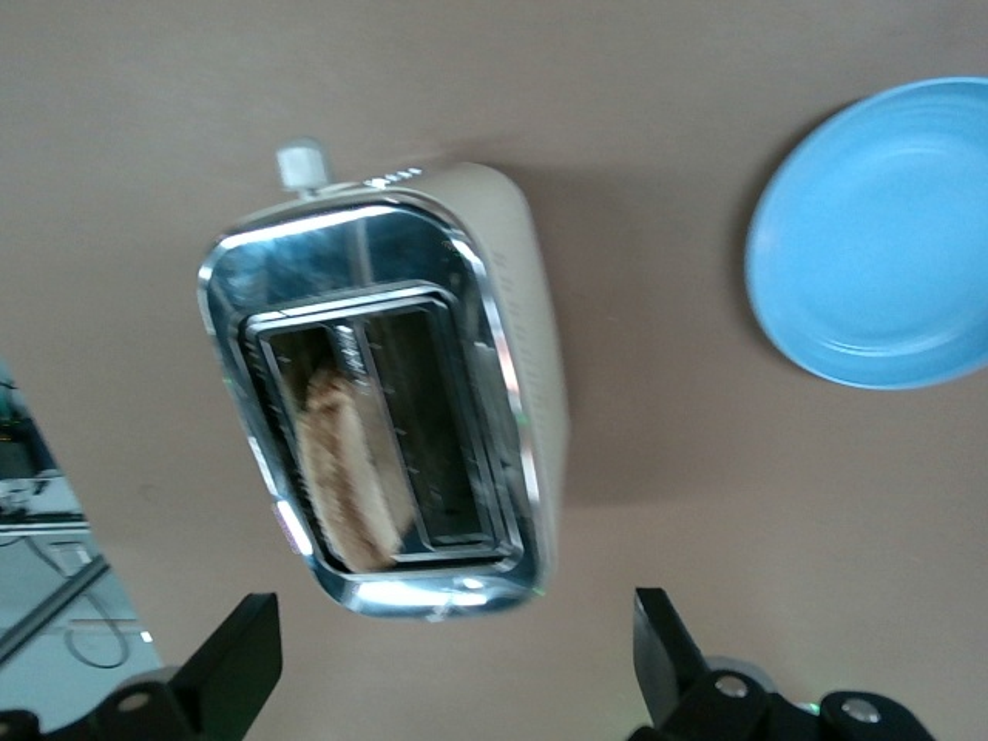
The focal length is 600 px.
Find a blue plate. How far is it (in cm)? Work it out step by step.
Position in the image: (869, 232)
Opposite edges: (866, 99), (866, 386)
Apparent size = 386 - 99 = 287 px
Actual size ≈ 19.3 cm
Depth = focal length × actual size / apparent size = 600 × 19.3 / 287 = 40.3 cm
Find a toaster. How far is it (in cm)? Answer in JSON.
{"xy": [375, 309], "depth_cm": 28.3}
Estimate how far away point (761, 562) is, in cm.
52.4
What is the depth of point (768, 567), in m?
0.525
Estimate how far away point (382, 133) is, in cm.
42.6
